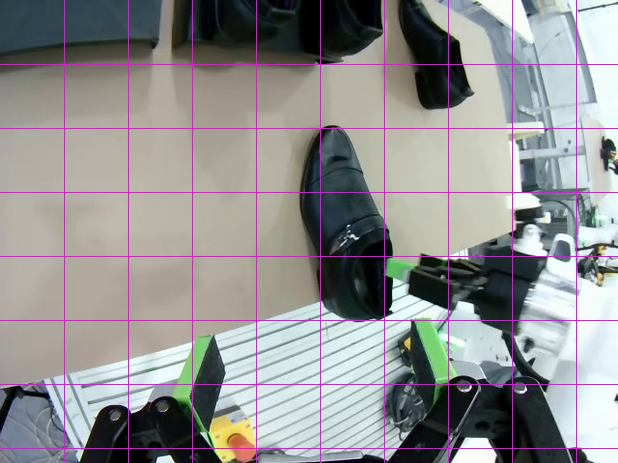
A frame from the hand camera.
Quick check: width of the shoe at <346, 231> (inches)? 4.0
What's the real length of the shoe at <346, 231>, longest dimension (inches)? 10.5
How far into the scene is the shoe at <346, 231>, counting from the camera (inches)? 17.4
